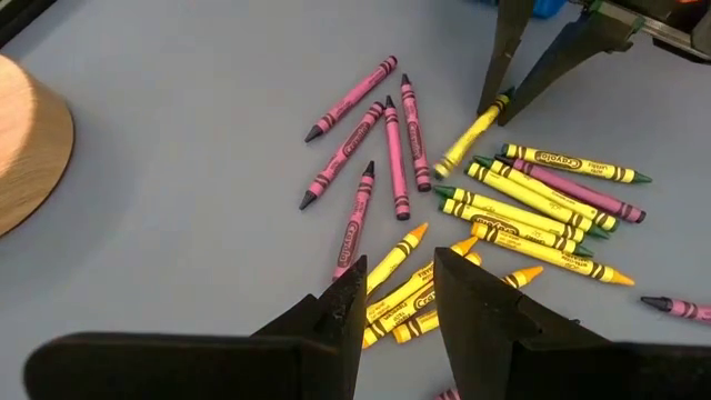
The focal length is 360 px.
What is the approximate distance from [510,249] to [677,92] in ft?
0.571

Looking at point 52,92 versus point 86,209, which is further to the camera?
point 52,92

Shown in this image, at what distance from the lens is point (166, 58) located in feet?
0.906

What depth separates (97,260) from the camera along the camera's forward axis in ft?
0.717

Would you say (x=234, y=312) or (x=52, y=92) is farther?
(x=52, y=92)

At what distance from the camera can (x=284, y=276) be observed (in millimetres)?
211

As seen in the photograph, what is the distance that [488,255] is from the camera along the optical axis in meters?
0.211

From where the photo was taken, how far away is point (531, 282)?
0.671 ft

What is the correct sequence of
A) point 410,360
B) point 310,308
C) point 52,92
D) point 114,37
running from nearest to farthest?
point 310,308
point 410,360
point 52,92
point 114,37

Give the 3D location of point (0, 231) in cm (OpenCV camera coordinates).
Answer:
(-22.3, 1.8, 22.2)

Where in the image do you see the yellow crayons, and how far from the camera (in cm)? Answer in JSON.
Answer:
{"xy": [522, 218], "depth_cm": 21.3}

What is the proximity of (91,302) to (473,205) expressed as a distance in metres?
0.234

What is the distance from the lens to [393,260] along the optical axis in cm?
20.5

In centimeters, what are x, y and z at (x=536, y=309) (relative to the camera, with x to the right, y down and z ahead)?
(3.3, 2.0, 6.7)

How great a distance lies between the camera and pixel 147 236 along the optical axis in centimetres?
22.3

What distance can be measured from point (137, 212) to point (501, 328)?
0.237 metres

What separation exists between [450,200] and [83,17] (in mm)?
331

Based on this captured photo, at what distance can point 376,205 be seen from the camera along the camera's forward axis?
0.226 meters
